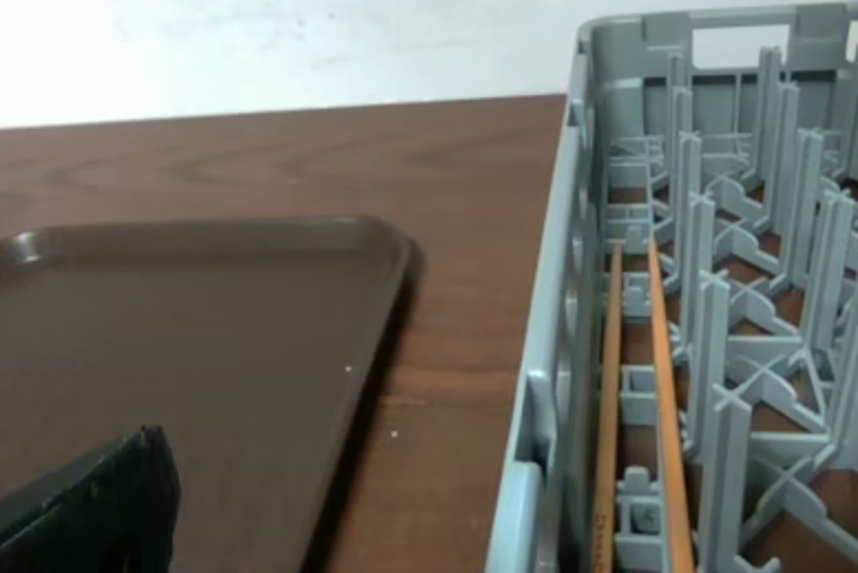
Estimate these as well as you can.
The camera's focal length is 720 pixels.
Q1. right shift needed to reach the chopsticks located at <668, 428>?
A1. Yes

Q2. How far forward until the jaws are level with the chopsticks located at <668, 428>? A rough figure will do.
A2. Roughly 15 centimetres

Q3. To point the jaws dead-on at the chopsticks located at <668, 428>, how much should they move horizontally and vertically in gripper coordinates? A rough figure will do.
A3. Right 6 centimetres, then down 11 centimetres

